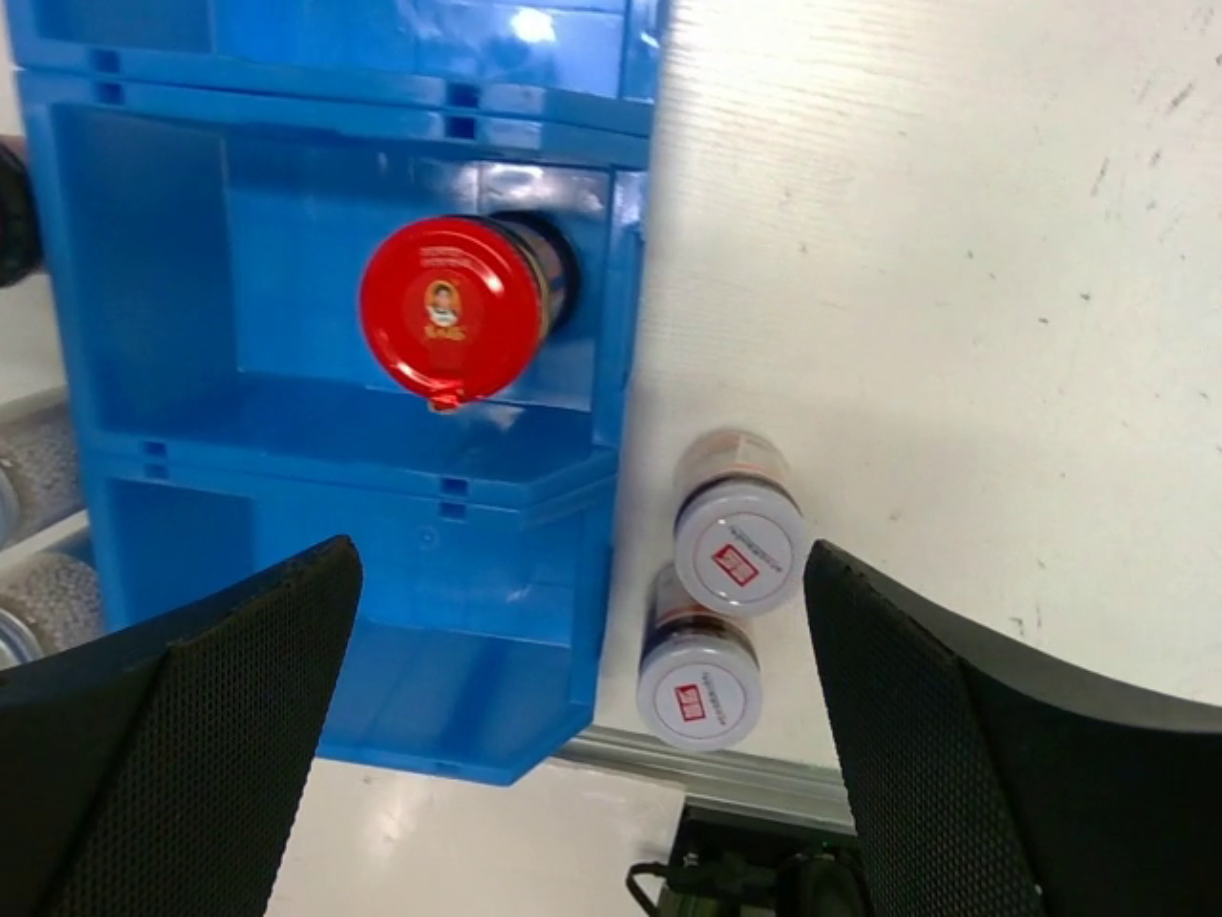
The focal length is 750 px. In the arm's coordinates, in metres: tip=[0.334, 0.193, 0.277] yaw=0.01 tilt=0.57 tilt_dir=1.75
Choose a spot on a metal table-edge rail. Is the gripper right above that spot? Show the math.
Metal table-edge rail: at (728, 782)
Where the gripper would land: (653, 343)
Offset right in the picture: about 0.058 m
Offset up in the picture: about -0.291 m
Picture right, in the arm's axes = (cos(yaw), sin(yaw)) = (cos(0.01), sin(0.01)) = (1.000, 0.010)
Picture up, in the arm's axes = (-sin(yaw), cos(yaw)) = (-0.010, 1.000)
Move = offset right * picture right + offset up * picture up = 0.058 * (1.000, 0.010) + (-0.291) * (-0.010, 1.000) = (0.061, -0.290) m
New position = tip + move = (0.334, 0.193) + (0.061, -0.290) = (0.395, -0.097) m
Length of the move = sqrt(0.061^2 + (-0.290)^2) = 0.296 m
Lined up (within 0.02 m)? 0.296 >= 0.02, so no
